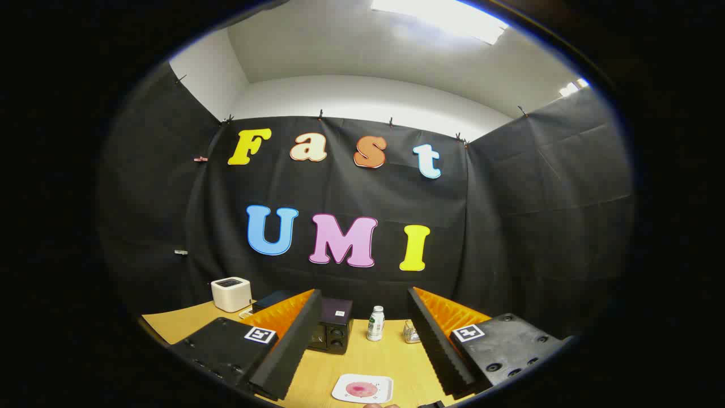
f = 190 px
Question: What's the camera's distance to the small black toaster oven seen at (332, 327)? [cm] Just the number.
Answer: 45

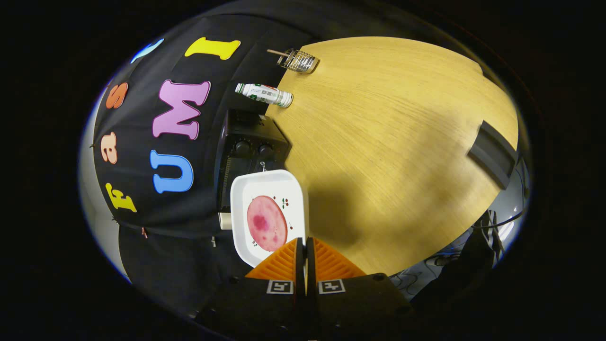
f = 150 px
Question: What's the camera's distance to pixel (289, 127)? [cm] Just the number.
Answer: 47

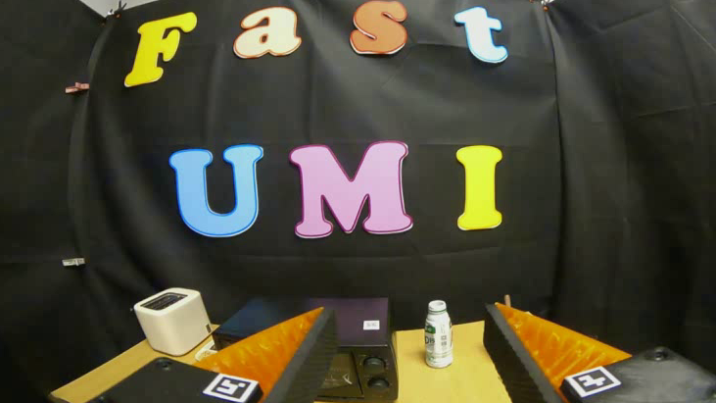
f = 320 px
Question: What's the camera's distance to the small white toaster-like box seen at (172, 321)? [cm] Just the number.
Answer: 66

